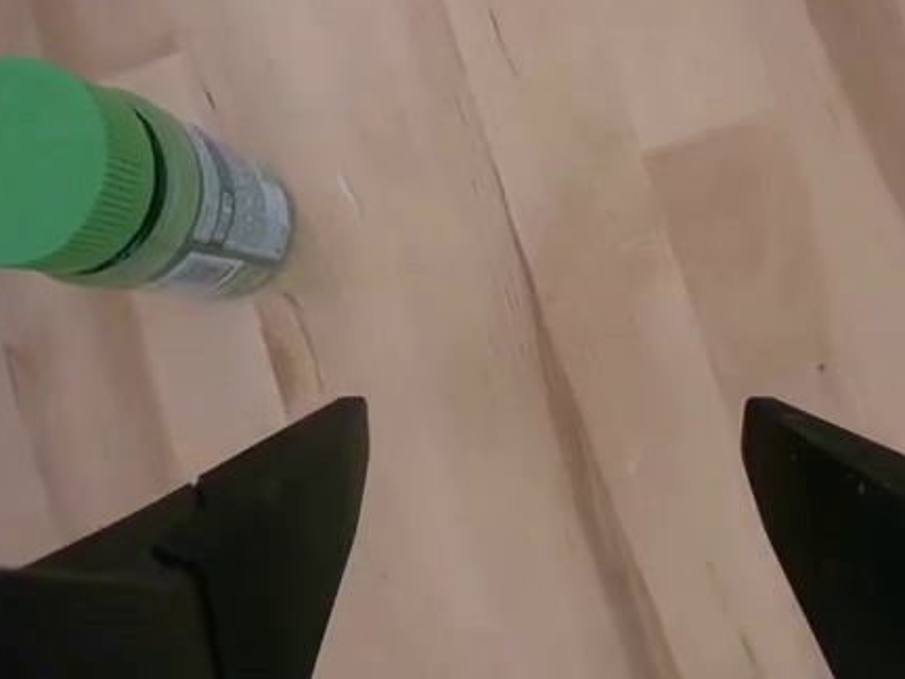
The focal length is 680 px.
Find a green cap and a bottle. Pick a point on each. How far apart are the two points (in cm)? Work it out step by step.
Green cap: at (32, 162), depth ≈ 13.3 cm
Bottle: at (74, 187), depth ≈ 13.3 cm
Offset in the image plane ≈ 1.0 cm
Depth offset = 13.3 − 13.3 = 0.0 cm
Distance = √(offset in the image plane² + depth offset²) = √(1.0² + 0.0²) = 1.0 cm
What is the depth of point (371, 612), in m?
0.220
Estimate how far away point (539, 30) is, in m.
0.224
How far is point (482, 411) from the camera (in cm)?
22.0
